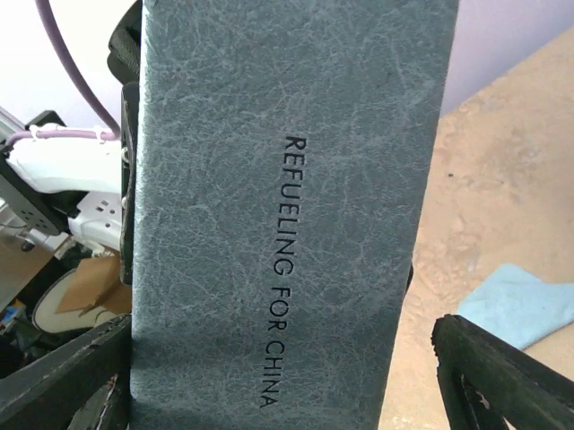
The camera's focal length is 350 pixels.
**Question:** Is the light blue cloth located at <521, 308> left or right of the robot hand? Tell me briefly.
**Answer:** Right.

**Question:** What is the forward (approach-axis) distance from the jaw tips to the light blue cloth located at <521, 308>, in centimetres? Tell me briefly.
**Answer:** 18.9 centimeters ahead.

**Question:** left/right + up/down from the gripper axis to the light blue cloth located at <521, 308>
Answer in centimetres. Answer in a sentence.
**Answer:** It's 22.0 centimeters to the right and 15.5 centimeters down in the gripper's frame.

